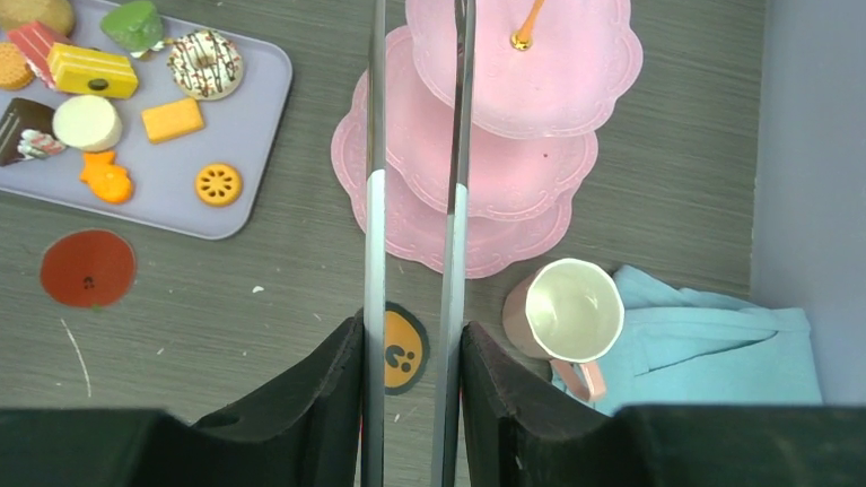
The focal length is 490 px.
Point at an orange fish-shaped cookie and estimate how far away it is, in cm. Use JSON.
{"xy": [105, 177], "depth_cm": 46.6}
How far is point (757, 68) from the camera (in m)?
0.58
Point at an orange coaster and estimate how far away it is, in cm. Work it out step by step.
Pixel: (89, 260)
Endpoints: (41, 268), (134, 268)
Apparent size = 134 − 41 = 93 px
True size ≈ 8.7 cm
Depth = focal length × true size / apparent size = 490 × 8.7 / 93 = 45.8 cm
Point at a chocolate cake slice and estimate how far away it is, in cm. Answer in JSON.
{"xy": [23, 138], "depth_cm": 44.6}
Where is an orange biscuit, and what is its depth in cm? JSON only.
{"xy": [6, 70], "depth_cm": 48.1}
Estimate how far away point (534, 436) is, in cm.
5.9
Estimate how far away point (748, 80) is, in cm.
57.8
